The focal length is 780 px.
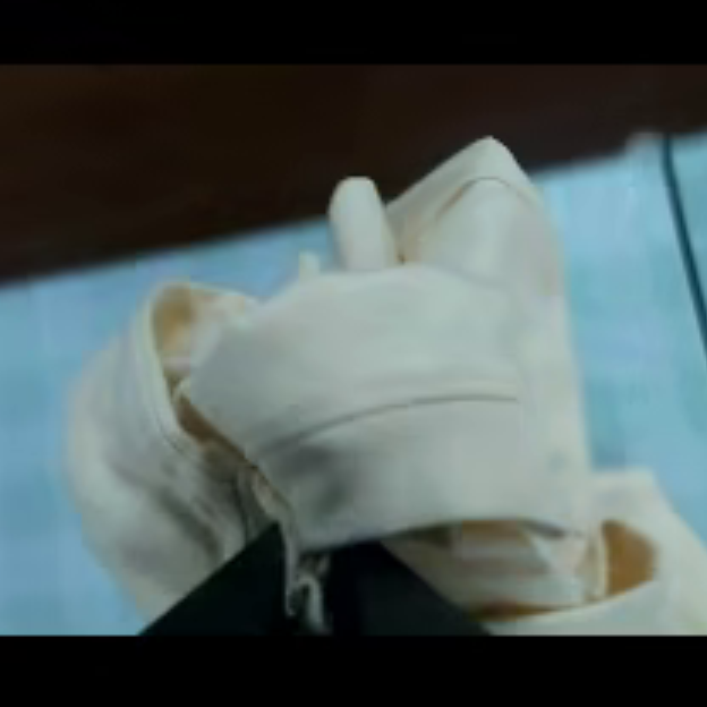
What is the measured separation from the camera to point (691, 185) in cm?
56.9

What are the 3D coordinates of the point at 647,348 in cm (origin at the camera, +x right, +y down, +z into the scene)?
(19.6, -0.3, 53.7)

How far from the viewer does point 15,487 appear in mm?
540

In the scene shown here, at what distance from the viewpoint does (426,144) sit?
59.7 centimetres

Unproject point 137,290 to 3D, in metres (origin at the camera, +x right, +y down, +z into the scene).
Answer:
(-0.161, -0.047, 0.577)

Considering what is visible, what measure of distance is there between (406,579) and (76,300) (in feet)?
1.580

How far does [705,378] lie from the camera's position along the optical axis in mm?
529

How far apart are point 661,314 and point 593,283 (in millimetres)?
48

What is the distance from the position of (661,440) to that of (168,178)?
0.403m

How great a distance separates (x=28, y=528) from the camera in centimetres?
53.2

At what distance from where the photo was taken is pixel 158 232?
591mm

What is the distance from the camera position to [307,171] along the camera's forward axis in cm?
59.8

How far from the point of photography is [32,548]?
0.529m

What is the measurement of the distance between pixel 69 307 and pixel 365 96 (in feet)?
0.911

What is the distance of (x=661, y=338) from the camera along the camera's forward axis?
539 mm

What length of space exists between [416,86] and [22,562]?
45.7 cm

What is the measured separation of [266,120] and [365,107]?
77 mm

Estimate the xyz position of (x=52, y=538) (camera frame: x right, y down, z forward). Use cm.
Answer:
(-21.1, 13.0, 53.0)
